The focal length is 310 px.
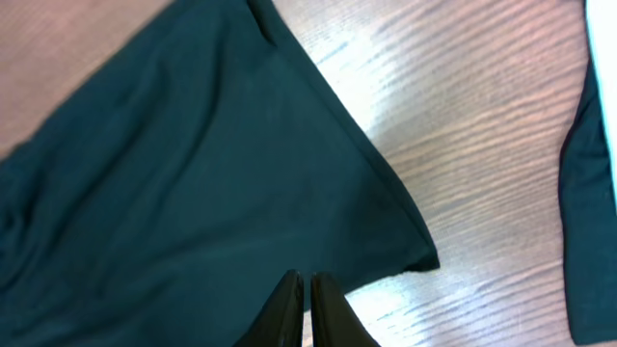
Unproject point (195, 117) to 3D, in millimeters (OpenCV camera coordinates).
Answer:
(-123, -62, 348)

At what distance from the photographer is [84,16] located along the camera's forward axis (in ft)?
1.183

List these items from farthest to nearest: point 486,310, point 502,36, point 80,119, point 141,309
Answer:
1. point 141,309
2. point 80,119
3. point 486,310
4. point 502,36

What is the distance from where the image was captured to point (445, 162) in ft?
1.012

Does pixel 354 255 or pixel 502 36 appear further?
pixel 354 255

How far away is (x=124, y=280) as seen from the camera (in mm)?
391

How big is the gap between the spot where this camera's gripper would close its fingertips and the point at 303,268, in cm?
27.1

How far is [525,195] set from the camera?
0.980ft

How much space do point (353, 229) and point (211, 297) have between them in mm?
191

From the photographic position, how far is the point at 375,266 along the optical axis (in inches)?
13.30

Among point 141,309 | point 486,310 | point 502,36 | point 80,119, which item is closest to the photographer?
point 502,36

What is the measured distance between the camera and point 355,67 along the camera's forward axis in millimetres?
311

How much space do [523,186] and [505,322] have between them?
14.4 centimetres

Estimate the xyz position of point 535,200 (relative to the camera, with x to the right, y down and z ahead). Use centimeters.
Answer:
(22.1, 2.8, 29.8)

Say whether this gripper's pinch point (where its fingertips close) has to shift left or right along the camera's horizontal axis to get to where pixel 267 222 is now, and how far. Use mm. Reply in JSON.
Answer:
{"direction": "left", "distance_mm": 43}

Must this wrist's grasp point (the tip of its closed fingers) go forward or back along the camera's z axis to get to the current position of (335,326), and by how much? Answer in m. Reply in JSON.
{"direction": "back", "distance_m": 0.035}

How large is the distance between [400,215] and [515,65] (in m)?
0.175

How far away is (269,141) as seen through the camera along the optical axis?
340 millimetres

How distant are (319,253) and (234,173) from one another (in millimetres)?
131

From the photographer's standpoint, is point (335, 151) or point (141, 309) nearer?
point (335, 151)

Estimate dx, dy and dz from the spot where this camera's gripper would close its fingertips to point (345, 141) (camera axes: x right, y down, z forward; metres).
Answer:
(0.041, -0.067, 0.229)

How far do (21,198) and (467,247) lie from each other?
1.775ft

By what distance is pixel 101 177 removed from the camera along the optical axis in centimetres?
38.2

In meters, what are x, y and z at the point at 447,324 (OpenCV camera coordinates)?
(0.153, 0.163, 0.333)

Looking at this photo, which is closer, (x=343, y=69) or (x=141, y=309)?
(x=343, y=69)

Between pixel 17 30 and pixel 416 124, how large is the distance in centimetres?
48.5

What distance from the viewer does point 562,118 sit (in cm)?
28.2
